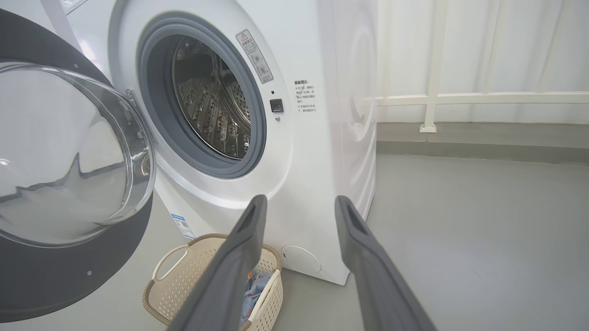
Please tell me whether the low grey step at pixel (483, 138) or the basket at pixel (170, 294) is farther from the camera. the low grey step
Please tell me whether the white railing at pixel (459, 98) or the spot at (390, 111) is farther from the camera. the spot at (390, 111)
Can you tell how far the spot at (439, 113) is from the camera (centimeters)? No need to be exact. approximately 114 cm
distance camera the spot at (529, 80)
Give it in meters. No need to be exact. approximately 0.86 m
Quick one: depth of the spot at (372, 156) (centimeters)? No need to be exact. approximately 71 cm
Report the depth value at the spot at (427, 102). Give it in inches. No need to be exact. approximately 41 in
